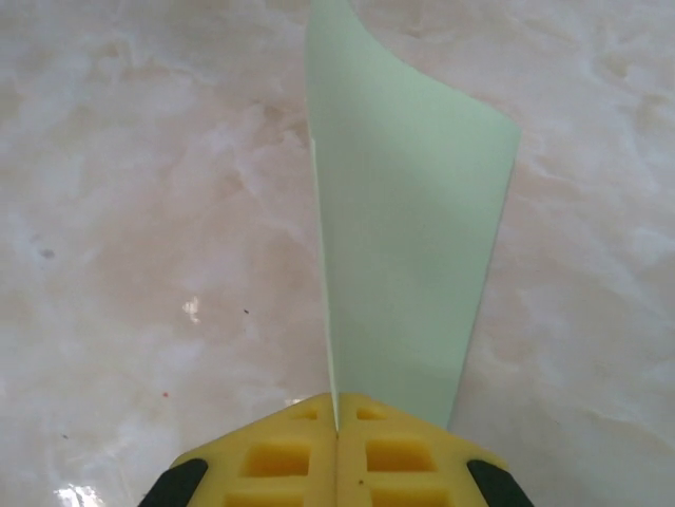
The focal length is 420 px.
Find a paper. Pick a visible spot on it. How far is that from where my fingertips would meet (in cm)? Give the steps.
Where the fingertips would meet: pixel (340, 415), depth ≈ 9.3 cm
Paper: pixel (413, 157), depth ≈ 15.9 cm
Forward = object depth − fingertip depth = 15.9 − 9.3 = 6.6 cm
Right of the fingertips ≈ 2.9 cm
Down from the fingertips ≈ -7.4 cm
Distance = √(forward² + right² + down²) = √(6.6² + 2.9² + (-7.4)²) = 10.3 cm
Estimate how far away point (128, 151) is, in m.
0.170
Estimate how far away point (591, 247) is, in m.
0.140
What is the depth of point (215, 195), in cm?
15.7
